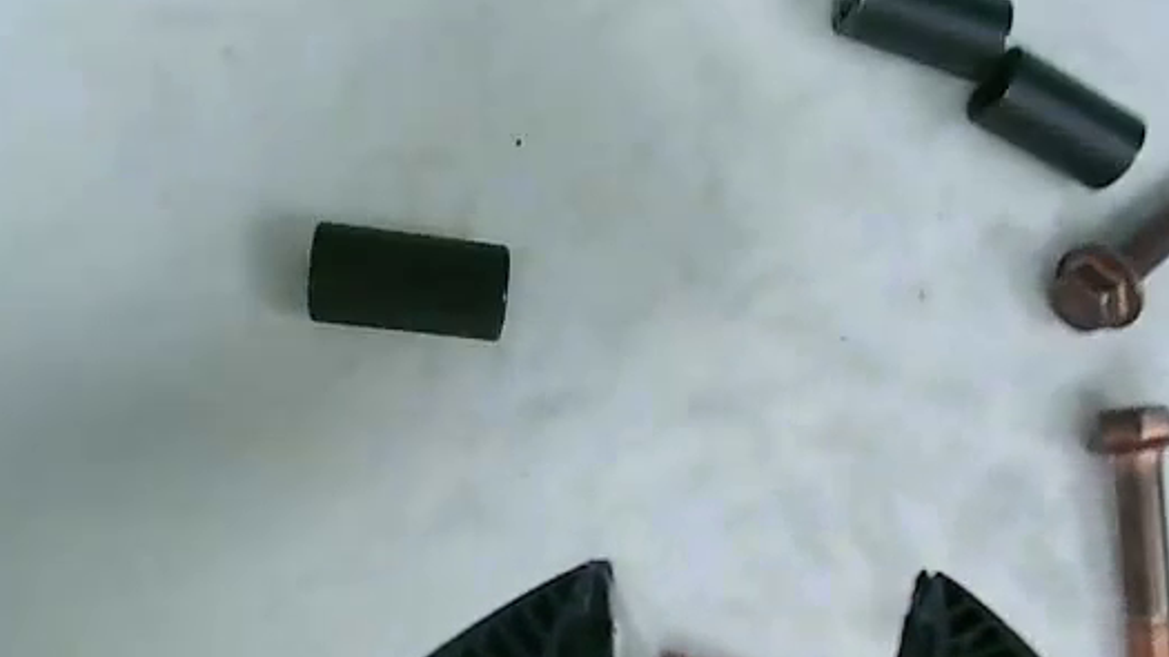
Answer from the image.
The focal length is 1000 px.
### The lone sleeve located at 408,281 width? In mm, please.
roughly 17 mm

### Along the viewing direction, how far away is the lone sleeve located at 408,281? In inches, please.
roughly 6.7 in

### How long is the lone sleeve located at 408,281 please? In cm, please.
roughly 3.3 cm

